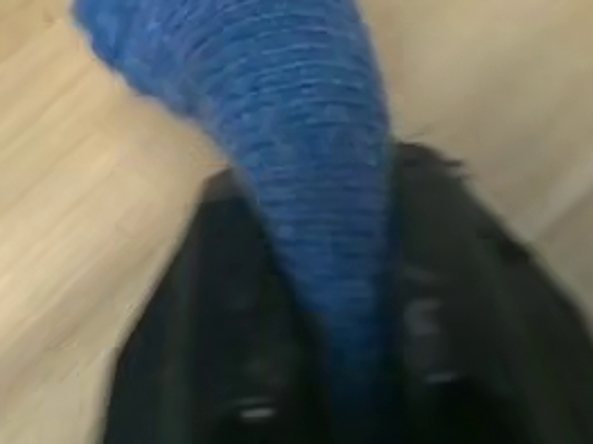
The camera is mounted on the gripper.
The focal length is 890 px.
Q: Find the blue sock. Give the pixel, then the depth in cm.
A: <235, 21>, 8.4 centimeters
Q: Estimate the distance between the camera and the surface at <418, 163>.
A: 9.0 centimeters
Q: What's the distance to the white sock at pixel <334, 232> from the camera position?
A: not in this picture
Q: I need to know which is nearer the camera, the surface at <134, 224> or the surface at <235, 201>.
A: the surface at <235, 201>
